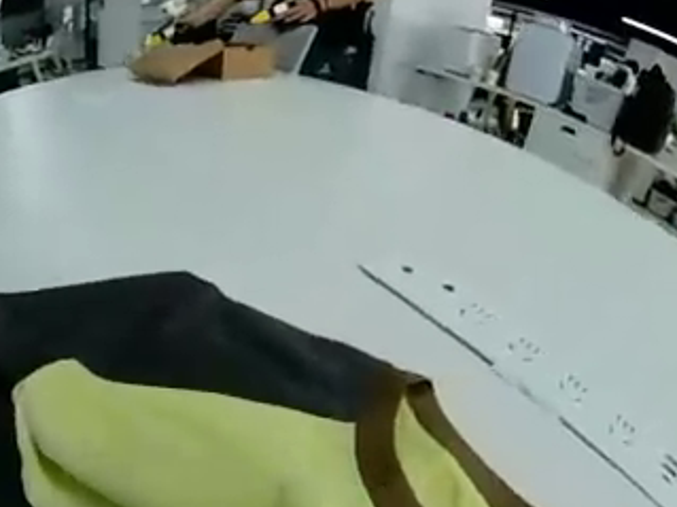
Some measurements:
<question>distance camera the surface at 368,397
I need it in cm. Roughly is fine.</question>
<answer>21 cm.</answer>
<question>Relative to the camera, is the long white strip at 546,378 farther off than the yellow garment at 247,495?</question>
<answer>Yes.</answer>
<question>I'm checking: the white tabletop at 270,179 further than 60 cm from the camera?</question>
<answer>No.</answer>
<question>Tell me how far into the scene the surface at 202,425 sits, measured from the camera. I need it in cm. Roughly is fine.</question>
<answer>18 cm.</answer>
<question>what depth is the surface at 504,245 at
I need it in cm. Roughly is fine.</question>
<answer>41 cm.</answer>
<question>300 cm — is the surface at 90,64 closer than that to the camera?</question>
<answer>No.</answer>
